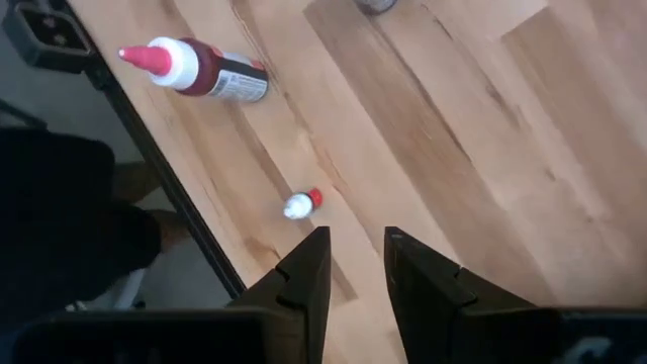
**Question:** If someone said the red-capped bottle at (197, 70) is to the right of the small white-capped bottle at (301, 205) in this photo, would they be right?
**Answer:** No.

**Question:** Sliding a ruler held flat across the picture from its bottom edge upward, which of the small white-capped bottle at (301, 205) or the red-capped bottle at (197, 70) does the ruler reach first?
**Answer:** The small white-capped bottle.

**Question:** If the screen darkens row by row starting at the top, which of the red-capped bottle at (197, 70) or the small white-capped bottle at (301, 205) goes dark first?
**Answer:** The red-capped bottle.

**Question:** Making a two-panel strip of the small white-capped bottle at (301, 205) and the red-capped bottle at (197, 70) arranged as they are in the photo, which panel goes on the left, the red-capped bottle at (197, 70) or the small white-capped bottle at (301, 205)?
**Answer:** The red-capped bottle.

